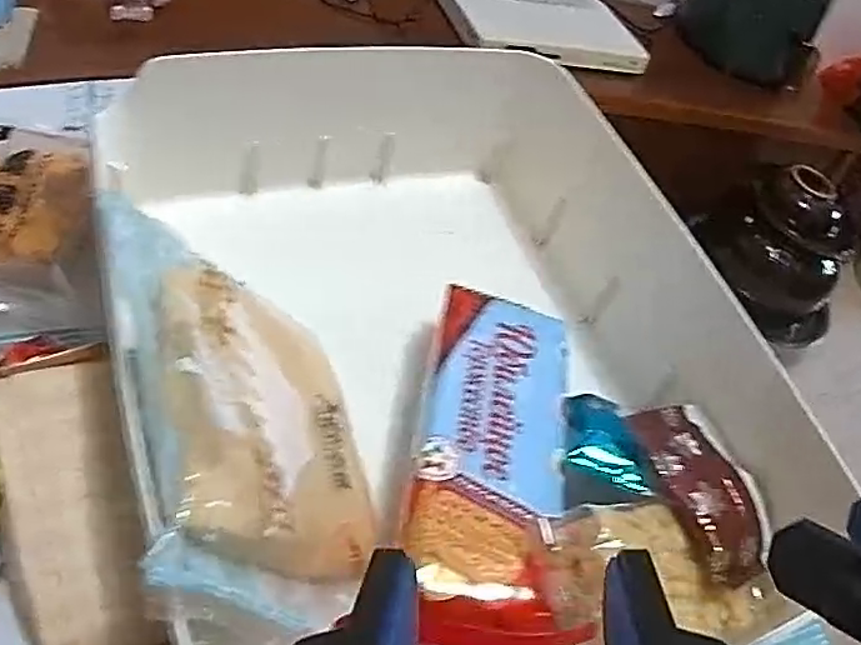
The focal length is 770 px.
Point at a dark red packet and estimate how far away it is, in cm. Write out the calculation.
Position in the image: (699, 494)
Edge pixels: (659, 408), (752, 580)
Size in pixels = √((752 - 659)² + (580 - 408)²) = 196 px
True size ≈ 8.0 cm
Distance = focal length × true size / size in pixels = 770 × 8.0 / 196 = 31.4 cm
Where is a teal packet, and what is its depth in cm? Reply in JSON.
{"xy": [601, 450], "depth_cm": 30.5}
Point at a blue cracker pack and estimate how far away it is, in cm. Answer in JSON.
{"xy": [486, 434], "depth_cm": 29.3}
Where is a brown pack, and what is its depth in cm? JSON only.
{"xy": [56, 505], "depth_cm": 23.2}
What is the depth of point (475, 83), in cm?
39.0
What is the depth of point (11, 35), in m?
0.846
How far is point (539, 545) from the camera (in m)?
0.264
